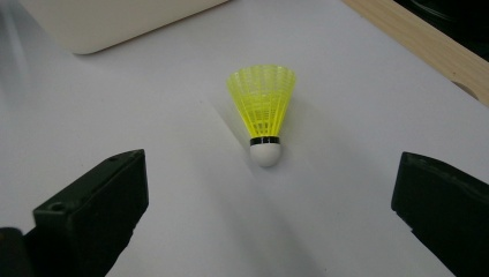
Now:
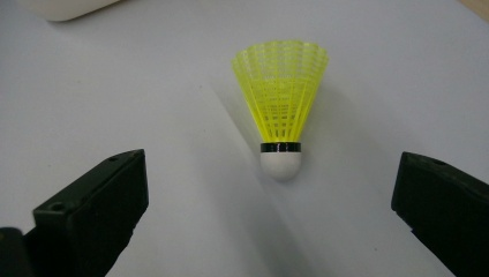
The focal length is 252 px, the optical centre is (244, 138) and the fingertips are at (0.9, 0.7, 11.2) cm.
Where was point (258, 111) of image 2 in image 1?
[247, 115]
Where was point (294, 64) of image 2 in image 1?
[272, 81]
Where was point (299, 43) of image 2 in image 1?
[274, 66]
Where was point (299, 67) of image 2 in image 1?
[275, 83]
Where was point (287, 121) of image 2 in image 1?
[269, 121]
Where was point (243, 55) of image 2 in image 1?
[235, 76]
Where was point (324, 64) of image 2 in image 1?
[293, 81]
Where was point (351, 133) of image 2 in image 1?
[318, 132]
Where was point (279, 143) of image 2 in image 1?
[263, 137]
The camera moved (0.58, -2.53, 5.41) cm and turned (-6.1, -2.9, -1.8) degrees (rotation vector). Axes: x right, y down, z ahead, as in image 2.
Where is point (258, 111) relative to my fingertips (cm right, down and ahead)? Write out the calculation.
In image 1: (247, 115)
Lens distortion: small
Corrected for the turn = (247, 115) rotated by (6.1, 2.9, 1.8) degrees = (261, 88)
Shift in y = 88 - 111 = -23 px
Pixels from centre = 88 - 138 = -50 px
Depth = (focal length · move down - pixels from centre · move ahead) / shift = (252 · (-2.53) - (-50) · 5.41) / (-23) = (-637.56 - (-270.5)) / (-23) = -367.06 / (-23) = 16.0 cm
Right of the camera = (x - centre x) · depth / focal length = (258 - 244) · 16.0 / 252 = 0.9 cm
Down from the camera = (y - centre y) · depth / focal length = (111 - 138) · 16.0 / 252 = -1.7 cm
Offset = (right, down, depth) - fingertips = (0.9, -1.7, 16.0) - (0.9, 0.7, 11.2) = (0.0, -2.4, 4.8) cm
Between the fingers? no
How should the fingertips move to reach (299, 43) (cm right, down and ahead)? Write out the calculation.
In image 1: (274, 66)
Lens distortion: small
Corrected for the turn = (274, 66) rotated by (6.1, 2.9, 1.8) degrees = (291, 37)
Shift in x = 291 - 299 = -8 px, too small to triangulate
Depth ≈ 14.4 cm
Right of the camera = (x - centre x) · depth / focal length = (299 - 244) · 14.4 / 252 = 3.1 cm
Down from the camera = (y - centre y) · depth / focal length = (43 - 138) · 14.4 / 252 = -5.4 cm
Offset = (right, down, depth) - fingertips = (3.1, -5.4, 14.4) - (0.9, 0.7, 11.2) = (2.2, -6.1, 3.2) cm
Between the fingers? no
